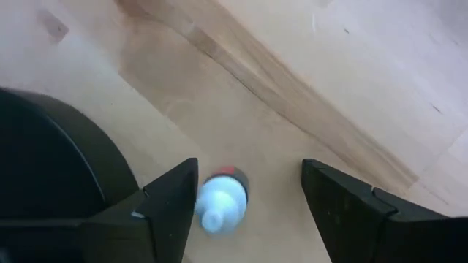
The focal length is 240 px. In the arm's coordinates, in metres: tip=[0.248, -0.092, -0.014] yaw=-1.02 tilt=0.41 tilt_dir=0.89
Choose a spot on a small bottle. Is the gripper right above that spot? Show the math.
Small bottle: pixel (221, 200)
Going straight down, the gripper lands at: (256, 169)
Offset right in the picture ≈ -0.008 m
Offset up in the picture ≈ -0.003 m
Picture right, in the arm's axes = (cos(yaw), sin(yaw)) = (cos(-1.02), sin(-1.02)) = (0.523, -0.852)
Picture up, in the arm's axes = (-sin(yaw), cos(yaw)) = (0.852, 0.523)
Move = offset right · picture right + offset up · picture up = -0.008 · (0.523, -0.852) + (-0.003) · (0.852, 0.523) = (-0.007, 0.005) m
Goal = tip + move = (0.248, -0.092) + (-0.007, 0.005) = (0.241, -0.087) m
Distance to move = √((-0.007)² + 0.005²) = 0.009 m
Lined up (within 0.02 m)? 0.009 < 0.02, so yes
